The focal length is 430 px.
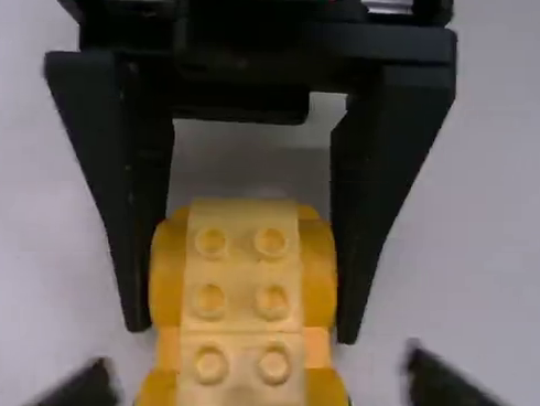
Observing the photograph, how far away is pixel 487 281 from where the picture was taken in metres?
0.160

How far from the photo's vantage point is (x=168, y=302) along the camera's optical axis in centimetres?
11.5

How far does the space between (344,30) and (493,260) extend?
0.111 meters

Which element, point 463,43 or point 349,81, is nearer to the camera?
point 349,81

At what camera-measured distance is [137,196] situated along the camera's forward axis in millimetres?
115

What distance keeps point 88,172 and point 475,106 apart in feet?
0.570

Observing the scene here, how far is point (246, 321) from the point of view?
0.106m

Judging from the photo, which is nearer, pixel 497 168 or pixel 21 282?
pixel 21 282

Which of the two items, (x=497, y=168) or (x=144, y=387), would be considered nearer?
(x=144, y=387)

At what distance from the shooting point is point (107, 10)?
0.111 metres

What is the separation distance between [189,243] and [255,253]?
0.060 feet

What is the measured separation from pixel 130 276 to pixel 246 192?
6.8 cm

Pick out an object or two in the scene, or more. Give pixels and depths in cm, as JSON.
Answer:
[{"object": "assembly", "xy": [244, 332], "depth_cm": 10.5}]

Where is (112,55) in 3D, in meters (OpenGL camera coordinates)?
(-0.037, 0.035, -0.102)

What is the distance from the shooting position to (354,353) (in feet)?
0.477

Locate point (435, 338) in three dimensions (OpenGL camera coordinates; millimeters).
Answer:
(58, -47, -149)

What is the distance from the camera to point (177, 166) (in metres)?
0.180

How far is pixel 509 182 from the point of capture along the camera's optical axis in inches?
7.20
